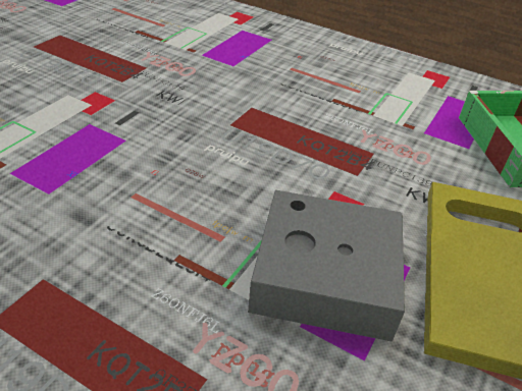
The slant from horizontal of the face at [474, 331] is 0 degrees.
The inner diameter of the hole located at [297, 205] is 1.0 cm.
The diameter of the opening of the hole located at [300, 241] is 1.9 cm.
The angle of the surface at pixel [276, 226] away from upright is 90 degrees.
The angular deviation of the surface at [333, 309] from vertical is 0 degrees.
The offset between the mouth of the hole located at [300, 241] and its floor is 0.4 cm.
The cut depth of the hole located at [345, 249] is 0.3 cm.
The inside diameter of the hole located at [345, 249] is 0.9 cm.
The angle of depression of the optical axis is 41 degrees.
